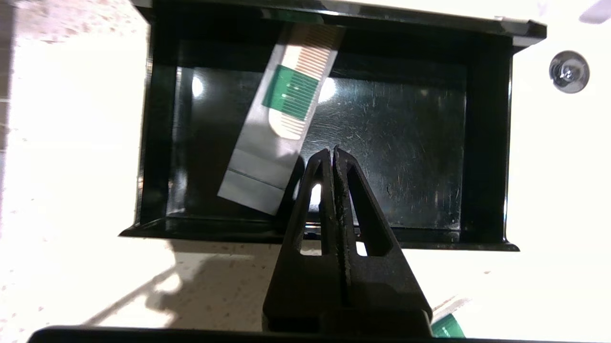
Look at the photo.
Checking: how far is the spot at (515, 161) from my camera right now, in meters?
0.363

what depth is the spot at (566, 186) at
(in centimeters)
37.3

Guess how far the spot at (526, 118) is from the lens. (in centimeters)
38.1

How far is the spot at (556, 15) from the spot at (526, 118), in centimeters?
13.0

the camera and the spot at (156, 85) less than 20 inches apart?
Yes.

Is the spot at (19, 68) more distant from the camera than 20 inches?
No.

